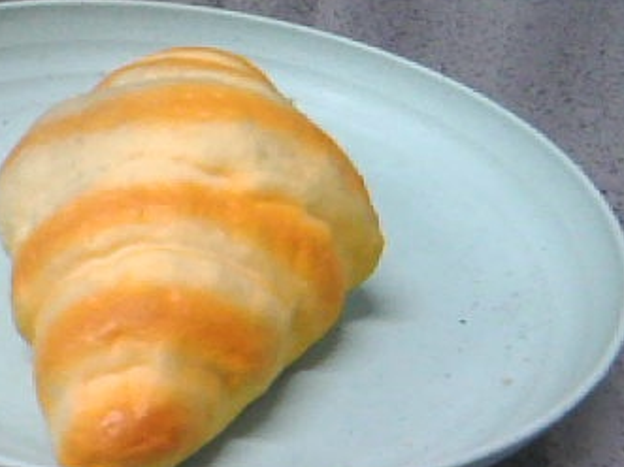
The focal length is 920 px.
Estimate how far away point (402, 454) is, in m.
0.187
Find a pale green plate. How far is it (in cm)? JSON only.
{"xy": [487, 362], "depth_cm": 21.1}
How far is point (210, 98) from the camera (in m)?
0.186
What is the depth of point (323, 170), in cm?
18.8
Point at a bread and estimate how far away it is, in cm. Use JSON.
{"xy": [174, 247], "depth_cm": 16.9}
